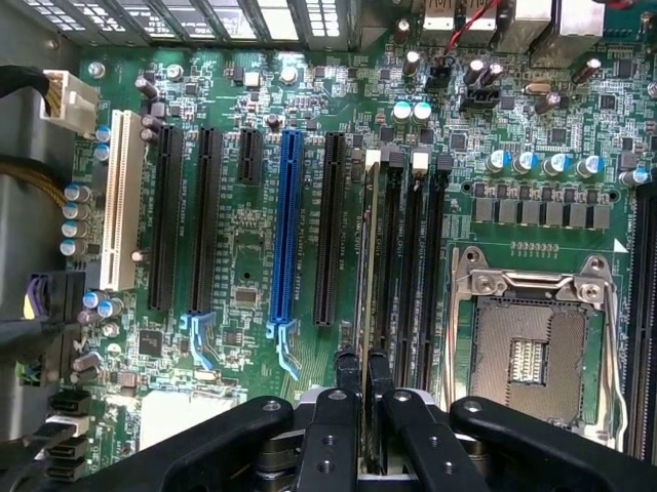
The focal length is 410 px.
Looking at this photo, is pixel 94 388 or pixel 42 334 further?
pixel 94 388

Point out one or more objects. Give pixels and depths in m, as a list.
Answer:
- green motherboard (246, 256): 0.200 m
- ram (364, 265): 0.190 m
- open processor socket (529, 347): 0.187 m

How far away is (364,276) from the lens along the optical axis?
0.190 meters

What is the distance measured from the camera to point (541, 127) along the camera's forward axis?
0.618ft

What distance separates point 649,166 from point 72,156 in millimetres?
283

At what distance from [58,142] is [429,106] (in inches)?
7.37

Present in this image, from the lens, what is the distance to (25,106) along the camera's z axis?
0.612 ft

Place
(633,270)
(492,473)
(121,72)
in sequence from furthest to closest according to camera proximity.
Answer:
(121,72), (633,270), (492,473)

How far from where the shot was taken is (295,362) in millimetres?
198

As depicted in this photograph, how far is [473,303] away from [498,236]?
0.111ft

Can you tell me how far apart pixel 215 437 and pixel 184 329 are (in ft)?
0.409

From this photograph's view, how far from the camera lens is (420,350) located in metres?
0.189

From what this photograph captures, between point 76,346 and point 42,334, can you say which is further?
point 76,346

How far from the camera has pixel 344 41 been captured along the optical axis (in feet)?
0.616

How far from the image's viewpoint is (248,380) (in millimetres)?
200

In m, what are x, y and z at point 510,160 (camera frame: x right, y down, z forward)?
(0.086, -0.043, 0.189)

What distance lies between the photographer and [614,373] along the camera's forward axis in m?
0.180

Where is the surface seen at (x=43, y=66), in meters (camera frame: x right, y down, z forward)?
(-0.139, -0.091, 0.196)
